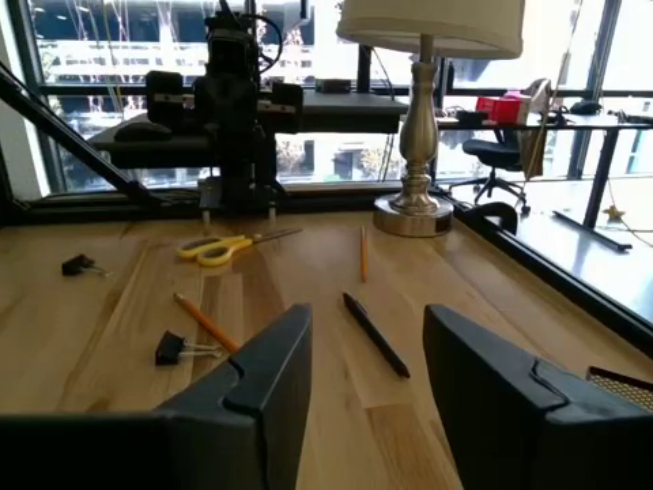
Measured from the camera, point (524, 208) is 331 cm away.
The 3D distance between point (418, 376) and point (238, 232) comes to 39 cm.
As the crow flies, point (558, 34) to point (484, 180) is 137 cm.
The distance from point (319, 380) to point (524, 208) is 334 cm.
